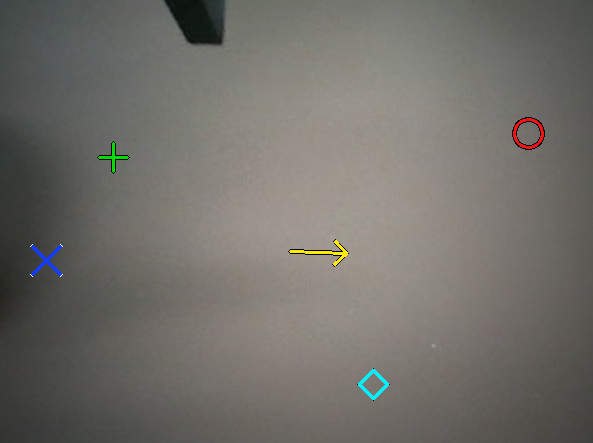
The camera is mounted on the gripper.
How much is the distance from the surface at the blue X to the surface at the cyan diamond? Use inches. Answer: 10.4
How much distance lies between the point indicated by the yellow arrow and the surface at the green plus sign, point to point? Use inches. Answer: 8.1
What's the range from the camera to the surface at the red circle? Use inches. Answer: 22.1
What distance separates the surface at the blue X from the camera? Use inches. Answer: 22.3
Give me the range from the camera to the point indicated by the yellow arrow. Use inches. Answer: 21.0
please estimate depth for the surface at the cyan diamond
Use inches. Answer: 19.1
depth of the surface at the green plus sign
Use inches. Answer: 23.7
